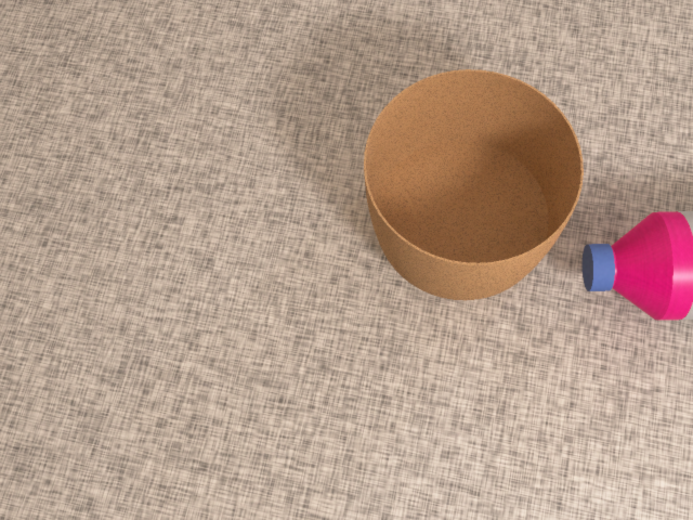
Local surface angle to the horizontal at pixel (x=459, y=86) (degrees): 89
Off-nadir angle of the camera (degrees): 21
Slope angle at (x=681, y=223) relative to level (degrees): 29
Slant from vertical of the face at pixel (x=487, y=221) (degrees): 90
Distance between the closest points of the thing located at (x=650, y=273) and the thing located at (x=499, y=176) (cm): 1.8
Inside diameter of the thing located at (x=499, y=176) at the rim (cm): 12.9
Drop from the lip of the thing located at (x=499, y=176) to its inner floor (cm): 7.8
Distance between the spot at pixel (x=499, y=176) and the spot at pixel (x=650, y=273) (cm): 13.0
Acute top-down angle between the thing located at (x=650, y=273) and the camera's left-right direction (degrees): 1
